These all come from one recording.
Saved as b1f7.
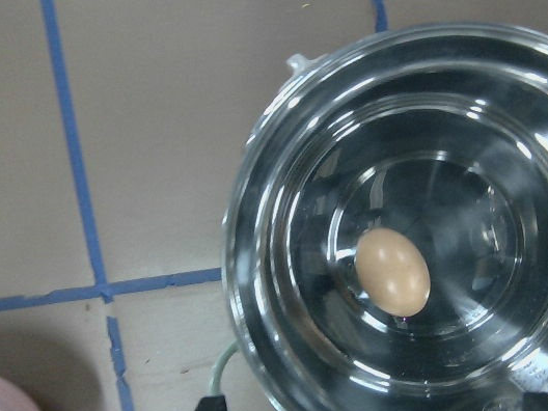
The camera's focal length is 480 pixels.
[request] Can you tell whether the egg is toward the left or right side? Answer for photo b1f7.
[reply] Right.
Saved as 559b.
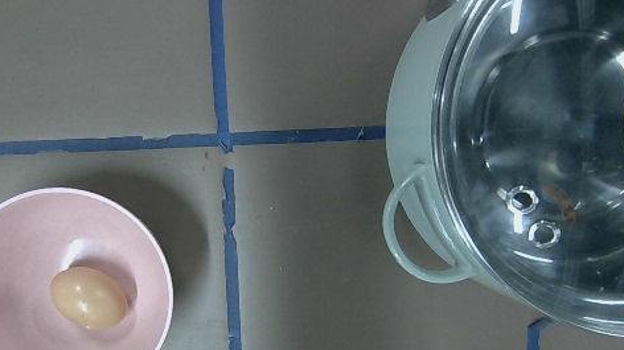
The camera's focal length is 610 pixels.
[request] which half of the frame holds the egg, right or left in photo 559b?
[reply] Left.
